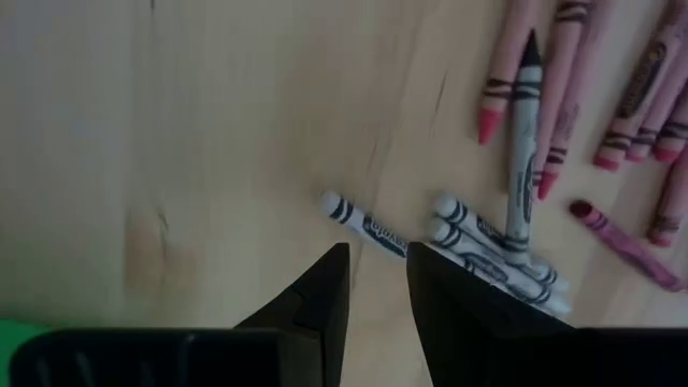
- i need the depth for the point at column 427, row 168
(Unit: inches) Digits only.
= 5.5
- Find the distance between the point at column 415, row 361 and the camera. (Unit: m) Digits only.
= 0.173
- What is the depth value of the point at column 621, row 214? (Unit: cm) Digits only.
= 16.2
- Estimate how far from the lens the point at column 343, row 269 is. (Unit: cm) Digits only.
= 8.5
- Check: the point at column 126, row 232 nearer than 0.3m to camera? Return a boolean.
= True
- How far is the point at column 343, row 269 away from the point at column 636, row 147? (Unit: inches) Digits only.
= 5.5
